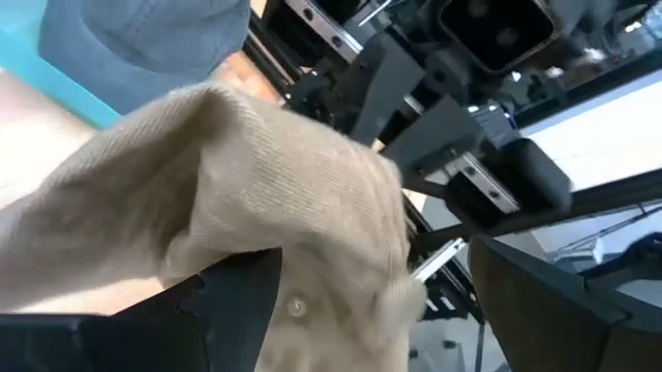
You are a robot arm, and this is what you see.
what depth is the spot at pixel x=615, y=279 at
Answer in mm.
658 millimeters

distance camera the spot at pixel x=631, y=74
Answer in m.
2.737 meters

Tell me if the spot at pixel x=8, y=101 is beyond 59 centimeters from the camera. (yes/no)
no

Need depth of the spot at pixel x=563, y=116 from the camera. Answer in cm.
307.3 centimeters

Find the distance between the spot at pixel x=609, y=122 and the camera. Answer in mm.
2778 millimeters

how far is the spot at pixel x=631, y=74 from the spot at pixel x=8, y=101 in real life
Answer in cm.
377.4 centimeters

